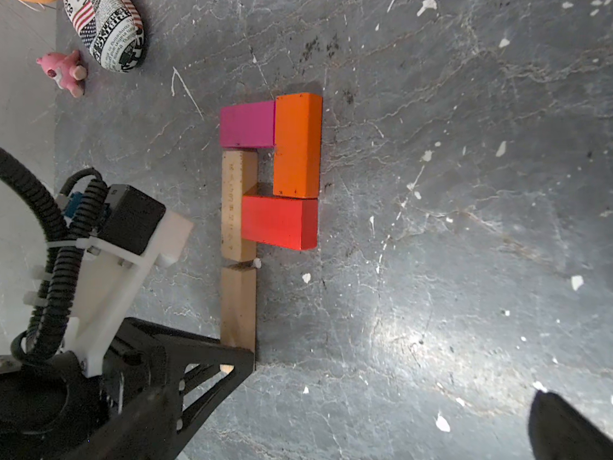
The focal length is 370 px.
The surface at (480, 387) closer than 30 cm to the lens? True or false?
True.
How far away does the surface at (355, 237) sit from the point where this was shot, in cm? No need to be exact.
22 cm from the camera.
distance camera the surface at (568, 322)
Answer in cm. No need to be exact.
The surface at (568, 322) sits about 15 cm away.
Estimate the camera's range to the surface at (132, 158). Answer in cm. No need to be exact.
The camera is 42 cm from the surface at (132, 158).
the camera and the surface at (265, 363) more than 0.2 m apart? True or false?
True.
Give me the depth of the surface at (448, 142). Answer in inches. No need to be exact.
The surface at (448, 142) sits about 7 in away.
